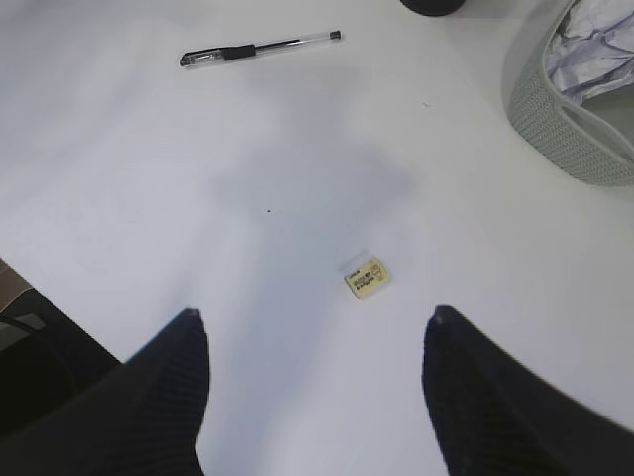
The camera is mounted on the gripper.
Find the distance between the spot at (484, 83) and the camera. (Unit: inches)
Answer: 18.4
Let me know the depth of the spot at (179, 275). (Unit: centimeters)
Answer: 41.0
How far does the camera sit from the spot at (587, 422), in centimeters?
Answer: 7.1
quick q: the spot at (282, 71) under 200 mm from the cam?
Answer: Nope.
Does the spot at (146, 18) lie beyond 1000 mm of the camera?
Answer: Nope.
